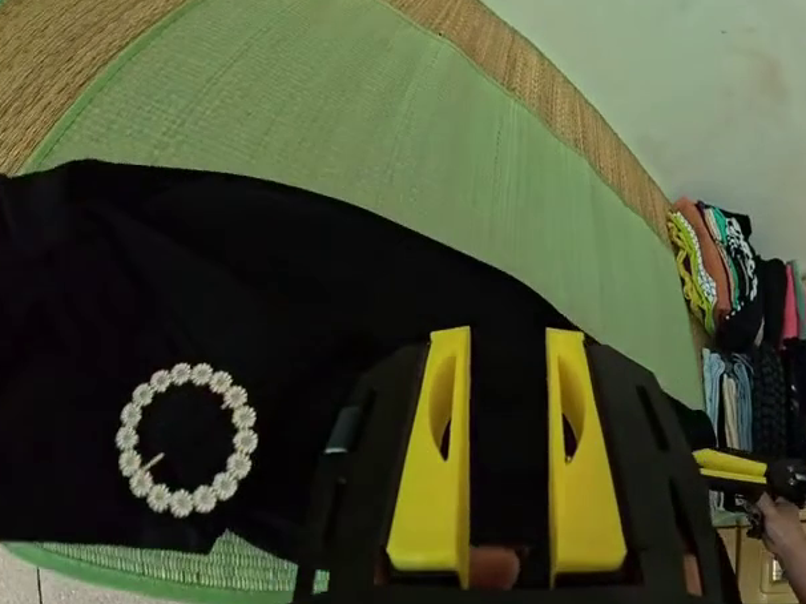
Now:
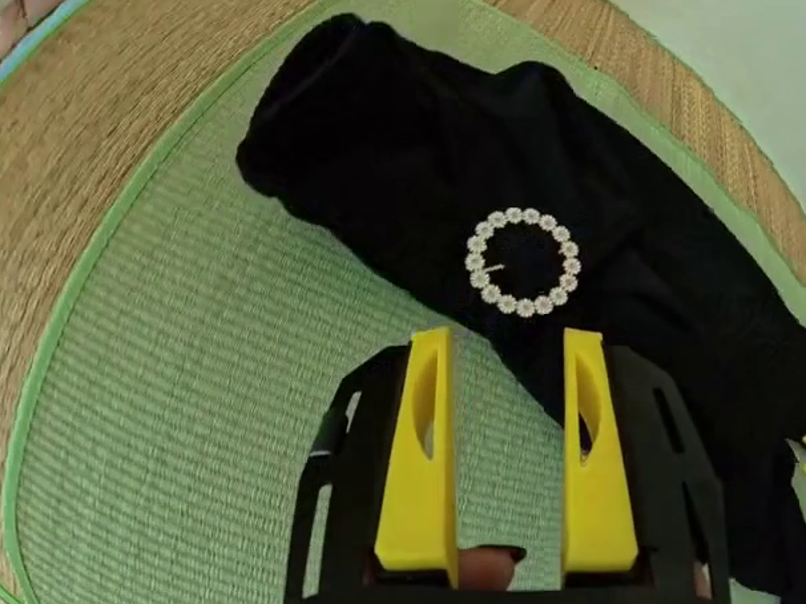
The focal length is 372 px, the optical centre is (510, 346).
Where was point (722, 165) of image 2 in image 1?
[552, 114]
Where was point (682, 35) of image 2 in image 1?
[521, 13]
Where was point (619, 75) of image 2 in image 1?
[459, 41]
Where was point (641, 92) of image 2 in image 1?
[479, 54]
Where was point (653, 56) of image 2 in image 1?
[493, 30]
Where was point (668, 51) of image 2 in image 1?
[508, 27]
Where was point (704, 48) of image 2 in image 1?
[539, 23]
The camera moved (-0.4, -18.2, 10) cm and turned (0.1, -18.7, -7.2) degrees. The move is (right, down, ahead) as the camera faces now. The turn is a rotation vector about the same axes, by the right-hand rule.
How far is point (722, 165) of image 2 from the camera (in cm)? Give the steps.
Same point in image 1: (552, 114)
Lens distortion: too large to triangulate
Estimated depth ≈ 65.2 cm
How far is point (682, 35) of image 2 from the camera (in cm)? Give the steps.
Same point in image 1: (521, 13)
Lens distortion: too large to triangulate
Estimated depth ≈ 63.5 cm
